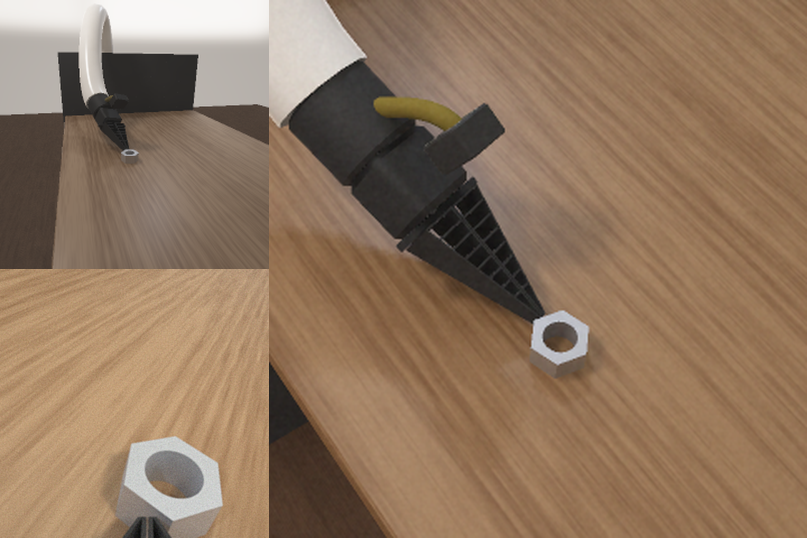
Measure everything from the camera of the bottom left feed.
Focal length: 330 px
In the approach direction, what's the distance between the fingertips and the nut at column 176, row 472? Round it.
Around 3 cm forward.
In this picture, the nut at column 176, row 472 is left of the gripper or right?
I'm going with right.
